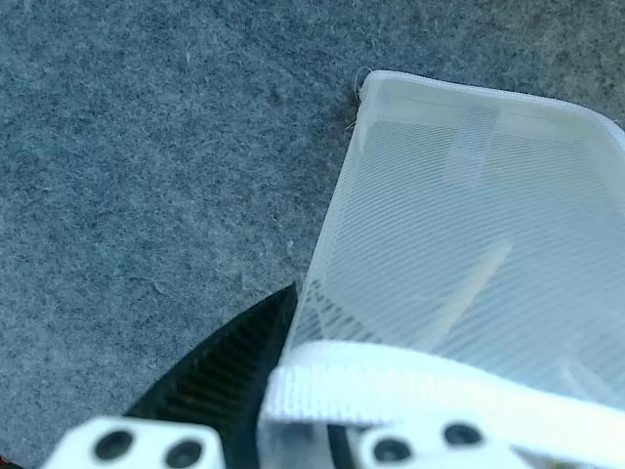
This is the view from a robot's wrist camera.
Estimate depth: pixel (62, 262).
25.5 cm.

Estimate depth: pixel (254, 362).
10.1 cm.

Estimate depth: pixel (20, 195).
24.8 cm.

